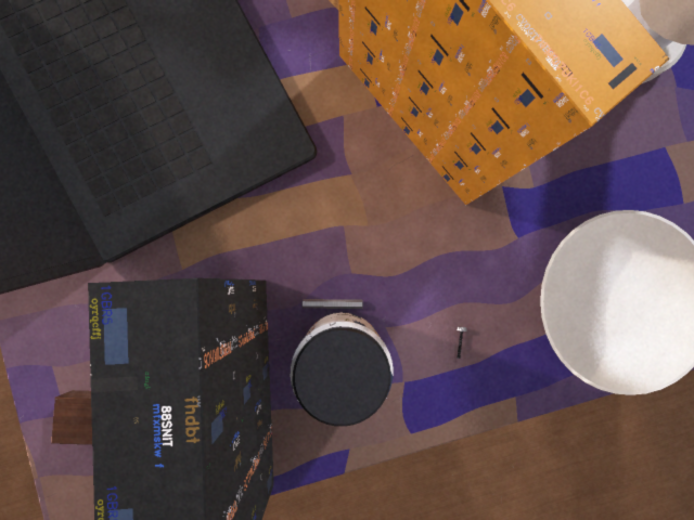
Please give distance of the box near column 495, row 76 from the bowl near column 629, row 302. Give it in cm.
The distance of the box near column 495, row 76 from the bowl near column 629, row 302 is about 34.7 cm.
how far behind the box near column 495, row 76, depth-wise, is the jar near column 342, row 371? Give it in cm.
With the box near column 495, row 76 set to zero depth, the jar near column 342, row 371 sits at 8.5 cm.
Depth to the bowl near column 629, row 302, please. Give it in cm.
Looking through the camera, the bowl near column 629, row 302 is about 56.3 cm away.
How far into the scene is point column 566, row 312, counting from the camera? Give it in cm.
From where the picture was taken, point column 566, row 312 is about 56.0 cm away.
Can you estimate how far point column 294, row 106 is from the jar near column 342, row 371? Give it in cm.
In the real scene, the jar near column 342, row 371 and point column 294, row 106 are separated by 27.9 cm, point to point.
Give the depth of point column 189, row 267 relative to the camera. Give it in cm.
Point column 189, row 267 appears at a camera distance of 56.5 cm.
